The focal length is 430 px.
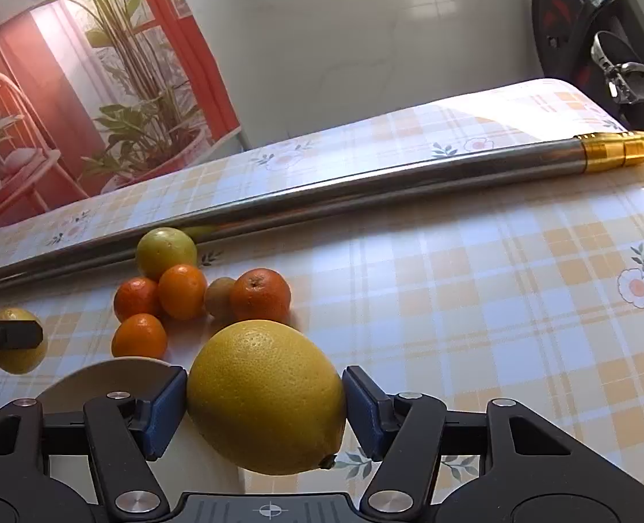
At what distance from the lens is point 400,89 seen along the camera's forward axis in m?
1.325

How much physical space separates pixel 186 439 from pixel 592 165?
0.332 meters

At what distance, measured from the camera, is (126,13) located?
849mm

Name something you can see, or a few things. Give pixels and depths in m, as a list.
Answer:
- large yellow lemon (266, 400): 0.109 m

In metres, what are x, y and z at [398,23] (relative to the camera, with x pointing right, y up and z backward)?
(0.255, 0.729, -1.169)

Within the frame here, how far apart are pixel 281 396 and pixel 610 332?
0.626ft

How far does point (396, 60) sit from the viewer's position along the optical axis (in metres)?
1.255

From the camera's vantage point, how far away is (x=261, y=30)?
1177mm

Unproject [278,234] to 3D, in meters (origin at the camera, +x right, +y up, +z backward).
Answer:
(-0.034, 0.021, -0.331)

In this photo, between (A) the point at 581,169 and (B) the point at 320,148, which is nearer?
(A) the point at 581,169

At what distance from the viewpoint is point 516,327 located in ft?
0.715

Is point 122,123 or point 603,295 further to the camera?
point 122,123

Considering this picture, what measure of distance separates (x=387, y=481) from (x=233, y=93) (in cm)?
141.0

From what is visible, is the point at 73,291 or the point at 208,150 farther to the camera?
the point at 208,150

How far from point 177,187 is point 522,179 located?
34.1 centimetres

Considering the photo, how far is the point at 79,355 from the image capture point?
0.962ft

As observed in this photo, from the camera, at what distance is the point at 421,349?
0.227m

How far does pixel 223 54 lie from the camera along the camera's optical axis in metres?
1.217
